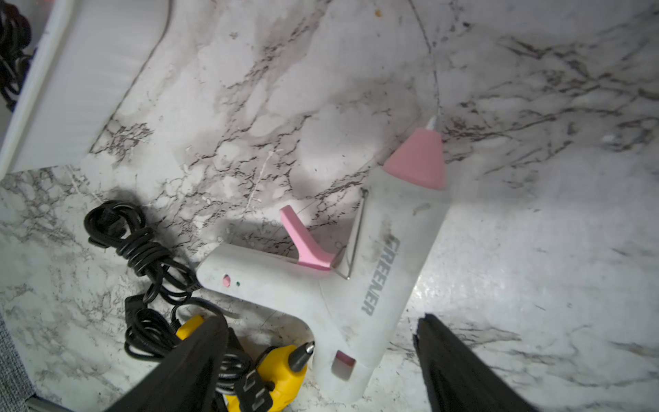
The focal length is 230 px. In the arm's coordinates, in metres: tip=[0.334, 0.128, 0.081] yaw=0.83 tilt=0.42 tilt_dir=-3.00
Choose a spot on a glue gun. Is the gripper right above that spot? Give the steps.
Glue gun: at (348, 292)
Where the gripper would land: (343, 287)
Gap right in the image ≈ 0.003 m
Gap up in the image ≈ -0.002 m
Image right, in the arm's axes = (cos(yaw), sin(yaw)) = (cos(0.83), sin(0.83)) = (0.675, 0.738)
Image up, in the arm's axes = (-sin(yaw), cos(yaw)) = (-0.738, 0.675)
Move = gap right × image right + gap up × image up = 0.003 × (0.675, 0.738) + (-0.002) × (-0.738, 0.675) = (0.004, 0.001) m
New position = tip + move = (0.334, 0.128) + (0.004, 0.001) = (0.338, 0.129) m
Length of the move = √(0.004² + 0.001²) = 0.004 m
Lined up (within 0.02 m)? 0.004 < 0.02, so yes
